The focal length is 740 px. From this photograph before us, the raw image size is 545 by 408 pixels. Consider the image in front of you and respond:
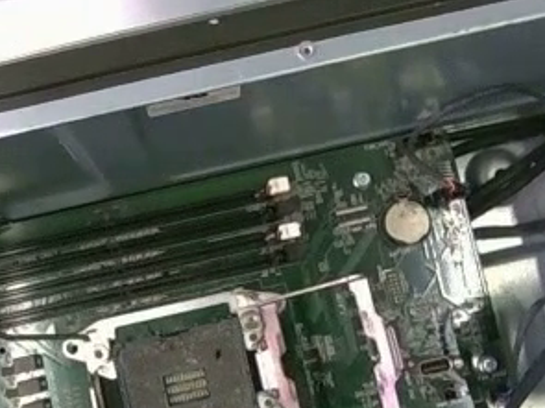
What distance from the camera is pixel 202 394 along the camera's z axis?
320 mm

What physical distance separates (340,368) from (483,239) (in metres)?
0.094

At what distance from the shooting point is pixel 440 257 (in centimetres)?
34.2

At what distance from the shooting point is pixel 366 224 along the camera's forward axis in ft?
1.122

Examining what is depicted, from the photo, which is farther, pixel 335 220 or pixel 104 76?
pixel 335 220

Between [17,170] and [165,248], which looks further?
[165,248]

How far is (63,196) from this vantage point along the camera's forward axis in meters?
0.325

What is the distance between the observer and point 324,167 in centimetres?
34.5

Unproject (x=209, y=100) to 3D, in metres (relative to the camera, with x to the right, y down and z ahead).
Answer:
(-0.020, -0.033, 0.238)

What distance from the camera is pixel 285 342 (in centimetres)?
33.0

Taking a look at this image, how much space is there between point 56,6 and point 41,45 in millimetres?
21

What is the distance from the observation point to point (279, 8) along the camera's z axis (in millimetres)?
197

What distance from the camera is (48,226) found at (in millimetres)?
330

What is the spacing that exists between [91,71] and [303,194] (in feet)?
0.546

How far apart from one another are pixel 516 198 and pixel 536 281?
41 millimetres

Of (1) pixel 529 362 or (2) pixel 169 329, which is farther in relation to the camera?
(1) pixel 529 362

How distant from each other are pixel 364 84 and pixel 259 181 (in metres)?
0.095

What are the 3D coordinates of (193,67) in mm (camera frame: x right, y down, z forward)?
(-21, -35, 193)

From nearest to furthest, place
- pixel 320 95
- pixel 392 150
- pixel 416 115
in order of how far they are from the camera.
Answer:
pixel 320 95 → pixel 416 115 → pixel 392 150

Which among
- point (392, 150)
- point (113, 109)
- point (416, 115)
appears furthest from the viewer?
point (392, 150)

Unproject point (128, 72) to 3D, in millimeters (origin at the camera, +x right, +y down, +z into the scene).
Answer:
(-38, -34, 192)

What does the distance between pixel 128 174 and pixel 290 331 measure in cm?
10.1

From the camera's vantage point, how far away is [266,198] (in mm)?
331
